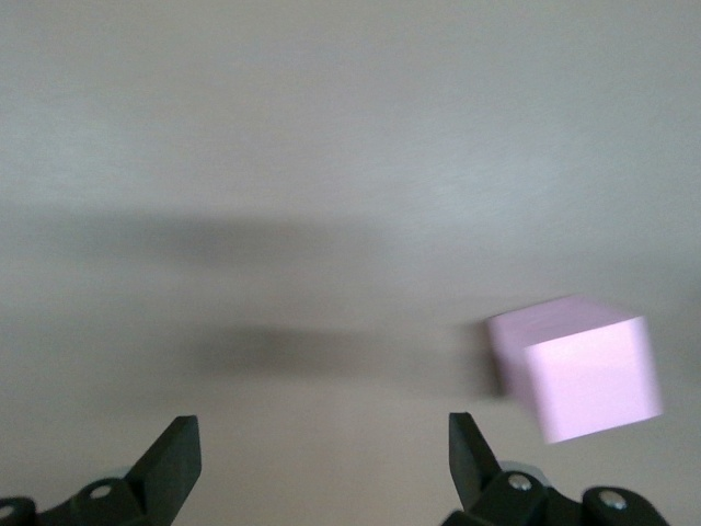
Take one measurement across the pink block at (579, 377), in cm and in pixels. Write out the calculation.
Real span ≈ 8.3 cm
Opposite edges: (560, 299), (594, 432)
Span in pixels = √((594 - 560)² + (432 - 299)²) = 137 px
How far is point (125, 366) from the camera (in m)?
0.293
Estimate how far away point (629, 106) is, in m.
0.275
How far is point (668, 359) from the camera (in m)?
0.298
